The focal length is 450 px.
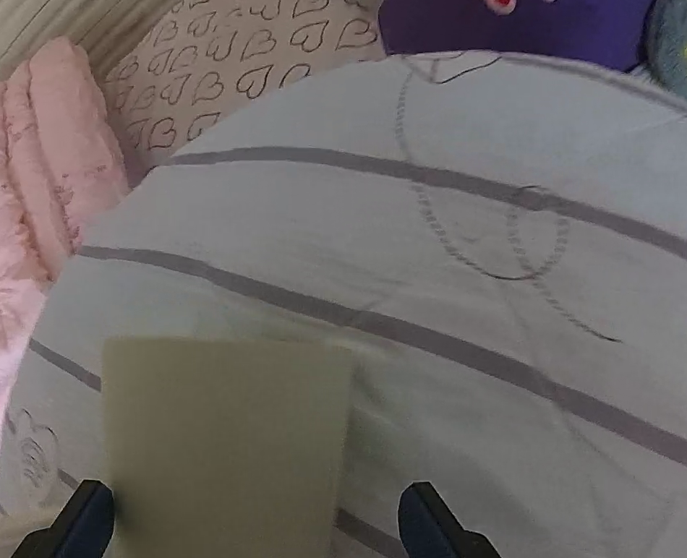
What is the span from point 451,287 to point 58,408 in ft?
0.683

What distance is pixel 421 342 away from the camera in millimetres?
144

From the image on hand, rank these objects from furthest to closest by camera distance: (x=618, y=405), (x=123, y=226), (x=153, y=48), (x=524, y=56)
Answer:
(x=153, y=48) → (x=123, y=226) → (x=524, y=56) → (x=618, y=405)

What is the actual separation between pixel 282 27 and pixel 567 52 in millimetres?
664

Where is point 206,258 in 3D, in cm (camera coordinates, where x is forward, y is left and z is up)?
(18.7, 5.8, 1.0)

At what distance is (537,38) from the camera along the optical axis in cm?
33.5

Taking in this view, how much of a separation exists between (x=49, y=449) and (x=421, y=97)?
257mm

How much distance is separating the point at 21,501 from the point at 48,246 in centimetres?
52.4

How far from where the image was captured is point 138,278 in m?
0.199

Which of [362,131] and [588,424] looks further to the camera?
[362,131]

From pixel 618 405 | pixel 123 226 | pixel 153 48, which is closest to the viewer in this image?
pixel 618 405

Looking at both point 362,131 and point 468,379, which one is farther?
point 362,131

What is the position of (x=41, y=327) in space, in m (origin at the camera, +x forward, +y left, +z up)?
(0.226, 0.182, -0.023)

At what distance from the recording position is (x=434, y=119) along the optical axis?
165mm

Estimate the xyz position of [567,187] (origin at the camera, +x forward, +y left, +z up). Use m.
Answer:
(0.139, -0.078, 0.035)

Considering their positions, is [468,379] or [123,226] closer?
[468,379]

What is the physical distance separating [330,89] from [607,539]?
202 millimetres

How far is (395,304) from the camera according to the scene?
0.151 metres

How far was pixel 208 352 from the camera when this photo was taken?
9.9 cm

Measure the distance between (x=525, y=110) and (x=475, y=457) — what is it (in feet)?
0.409

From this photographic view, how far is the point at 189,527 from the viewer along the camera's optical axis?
8.9cm

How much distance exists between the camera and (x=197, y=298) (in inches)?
7.19

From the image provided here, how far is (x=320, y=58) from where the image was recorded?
2.517ft
